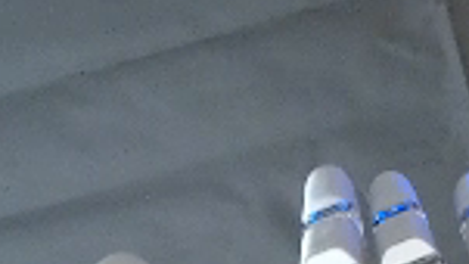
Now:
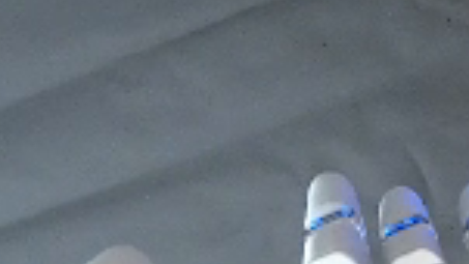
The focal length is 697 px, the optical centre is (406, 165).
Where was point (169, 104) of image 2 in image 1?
[121, 124]
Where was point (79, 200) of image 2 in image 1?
[18, 214]
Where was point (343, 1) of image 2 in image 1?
[305, 39]
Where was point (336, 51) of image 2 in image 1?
[296, 87]
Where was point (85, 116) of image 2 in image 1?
[31, 129]
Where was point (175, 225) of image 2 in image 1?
[118, 247]
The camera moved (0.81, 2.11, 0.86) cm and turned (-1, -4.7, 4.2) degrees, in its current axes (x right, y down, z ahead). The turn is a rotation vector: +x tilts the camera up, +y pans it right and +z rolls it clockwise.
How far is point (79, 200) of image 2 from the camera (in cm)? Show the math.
Same point in image 1: (18, 214)
Lens distortion: small
Corrected for the turn = (18, 214) rotated by (1, 4.7, -4.2) degrees = (94, 225)
Shift in y = 225 - 200 = 25 px
Pixels from centre = 225 - 165 = 60 px
Depth = (focal length * move down - pixels from centre * move ahead) / shift = (697 * 2.11 - 60 * 0.86) / 25 = (1470.67 - 51.6) / 25 = 1419.07 / 25 = 56.8 cm
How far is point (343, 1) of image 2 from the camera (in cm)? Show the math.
Same point in image 1: (305, 39)
Lens distortion: small, but non-square pixels can throw off triangulation
Depth ~ 53.1 cm
